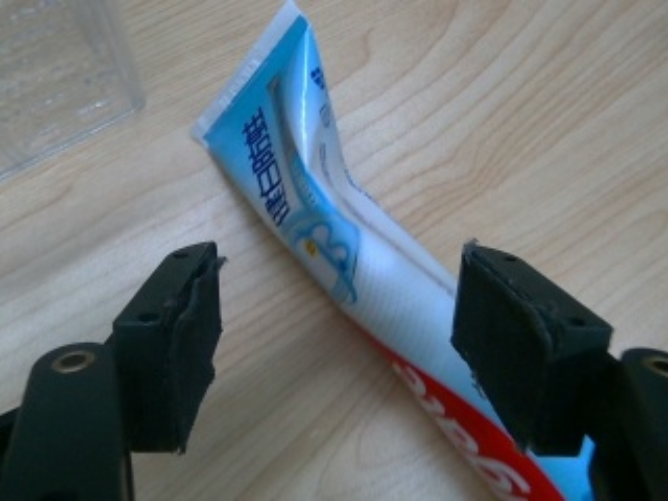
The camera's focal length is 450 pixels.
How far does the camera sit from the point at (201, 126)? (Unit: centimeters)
16.6 cm.
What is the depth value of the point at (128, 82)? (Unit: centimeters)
16.5 cm.
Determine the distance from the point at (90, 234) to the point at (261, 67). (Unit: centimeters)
7.9 cm.
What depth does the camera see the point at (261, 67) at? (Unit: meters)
0.142 m.
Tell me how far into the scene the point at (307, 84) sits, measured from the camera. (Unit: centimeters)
13.0 cm.
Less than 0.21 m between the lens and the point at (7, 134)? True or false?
True.
